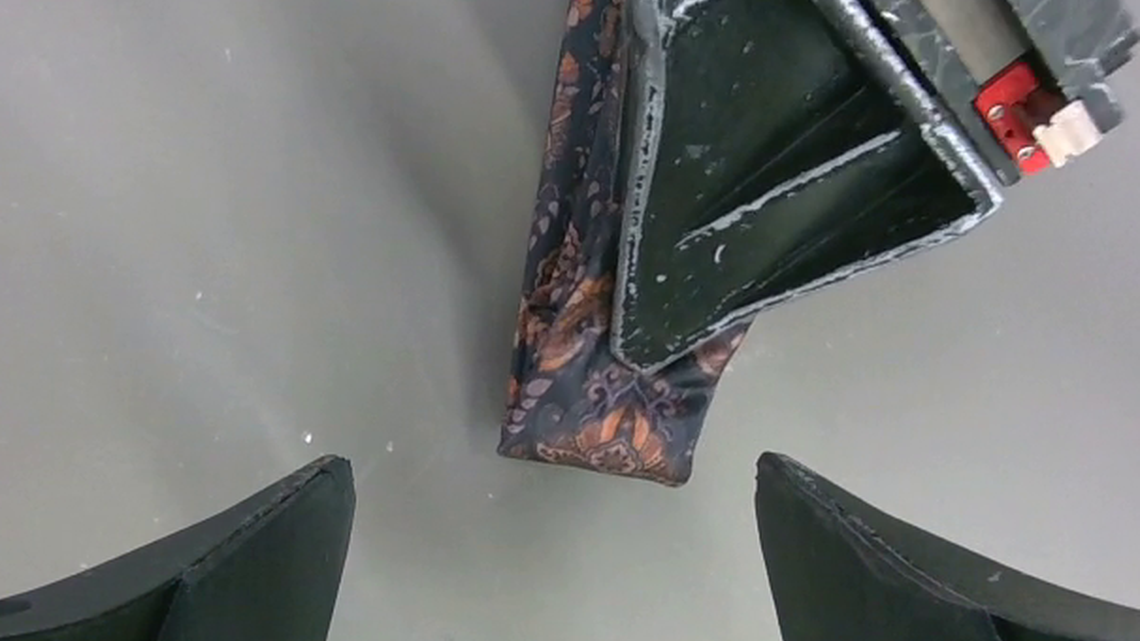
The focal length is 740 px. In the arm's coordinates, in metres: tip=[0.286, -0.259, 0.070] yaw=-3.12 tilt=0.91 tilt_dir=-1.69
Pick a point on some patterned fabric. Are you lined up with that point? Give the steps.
Patterned fabric: pixel (585, 411)
Where the gripper would land if it went straight down: (525, 460)
Error right in the image ≈ 0.014 m
Error up in the image ≈ 0.013 m
Image right, in the arm's axes = (cos(yaw), sin(yaw)) = (cos(-3.12), sin(-3.12)) = (-1.000, -0.022)
Image up, in the arm's axes = (-sin(yaw), cos(yaw)) = (0.022, -1.000)
Move = error right × image right + error up × image up = 0.014 × (-1.000, -0.022) + 0.013 × (0.022, -1.000) = (-0.014, -0.013) m
Goal = tip + move = (0.286, -0.259) + (-0.014, -0.013) = (0.272, -0.272) m
Distance to move = √((-0.014)² + (-0.013)²) = 0.019 m
Lined up (within 0.02 m)? 0.019 < 0.02, so yes
